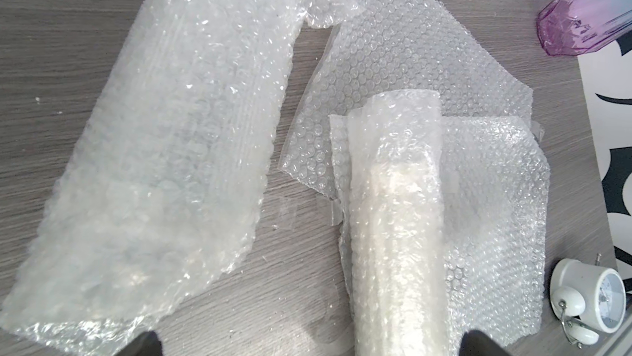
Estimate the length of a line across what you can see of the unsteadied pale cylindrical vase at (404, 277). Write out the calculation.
Actual span ≈ 6.9 cm
Edges: (352, 281), (444, 275)
Span in the image = √((444 − 352)² + (281 − 275)²) = 92 px
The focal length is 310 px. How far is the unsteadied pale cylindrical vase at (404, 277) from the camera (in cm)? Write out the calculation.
Distance from the camera = focal length × actual span ÷ span in the image = 310 × 6.9 ÷ 92 = 23.2 cm
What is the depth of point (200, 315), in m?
0.215
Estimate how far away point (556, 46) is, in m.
0.454
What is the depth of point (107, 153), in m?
0.128
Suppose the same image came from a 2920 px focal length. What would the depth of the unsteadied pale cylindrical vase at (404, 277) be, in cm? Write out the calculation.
Distance from the camera = focal length × actual span ÷ span in the image = 2920 × 6.9 ÷ 92 = 219.0 cm
